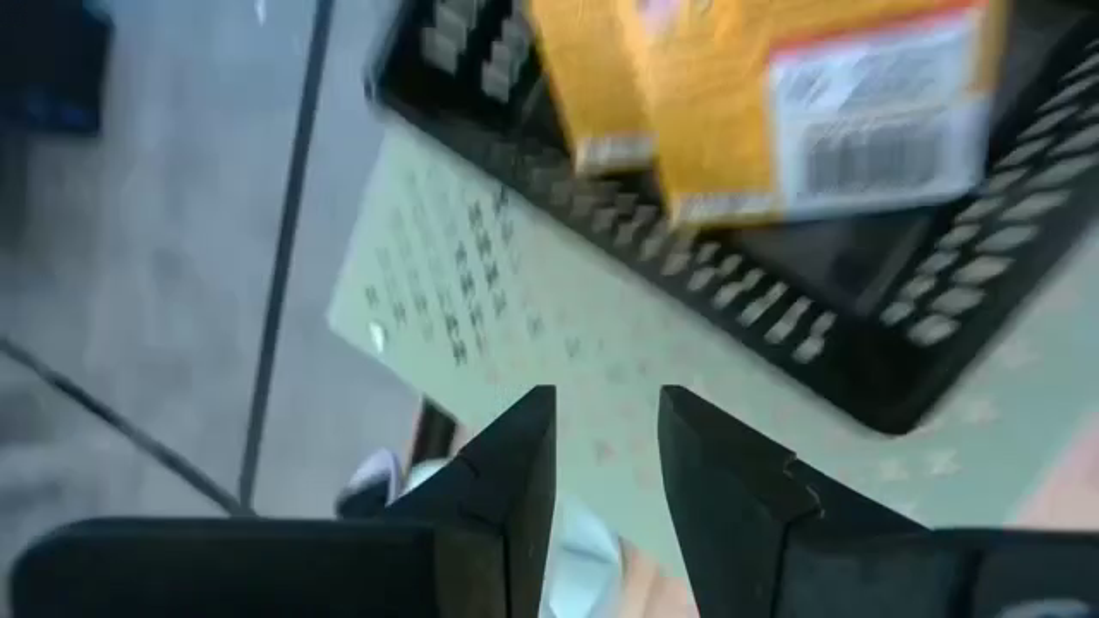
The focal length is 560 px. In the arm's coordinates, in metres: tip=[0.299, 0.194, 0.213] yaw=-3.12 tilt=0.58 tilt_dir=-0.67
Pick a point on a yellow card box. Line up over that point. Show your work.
Yellow card box: at (818, 96)
Where the gripper would land: (690, 377)
Error right in the image ≈ 0.038 m
Error up in the image ≈ 0.072 m
Image right, in the arm's axes = (cos(yaw), sin(yaw)) = (cos(-3.12), sin(-3.12)) = (-1.000, -0.022)
Image up, in the arm's axes = (-sin(yaw), cos(yaw)) = (0.022, -1.000)
Move = error right × image right + error up × image up = 0.038 × (-1.000, -0.022) + 0.072 × (0.022, -1.000) = (-0.036, -0.073) m
New position = tip + move = (0.299, 0.194) + (-0.036, -0.073) = (0.263, 0.121) m
Distance to move = √((-0.036)² + (-0.073)²) = 0.081 m
Lined up before the move (within 0.02 m)? 0.081 ≥ 0.02, so no
